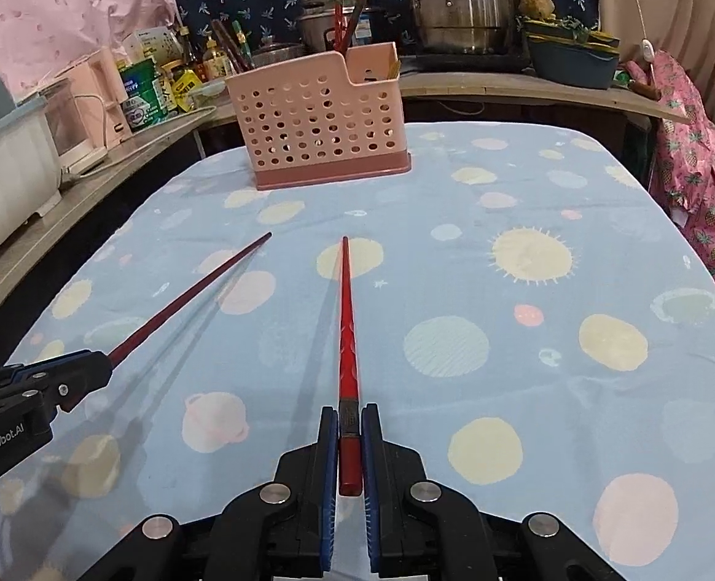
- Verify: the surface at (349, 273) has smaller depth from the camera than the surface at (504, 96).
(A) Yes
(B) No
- A
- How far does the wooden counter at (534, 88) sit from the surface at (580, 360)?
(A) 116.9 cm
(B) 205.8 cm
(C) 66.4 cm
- C
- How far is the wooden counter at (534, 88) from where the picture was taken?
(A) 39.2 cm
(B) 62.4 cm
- B
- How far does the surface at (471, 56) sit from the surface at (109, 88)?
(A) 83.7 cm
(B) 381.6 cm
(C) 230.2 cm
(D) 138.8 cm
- A
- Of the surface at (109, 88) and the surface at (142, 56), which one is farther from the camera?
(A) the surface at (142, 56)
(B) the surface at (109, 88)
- A
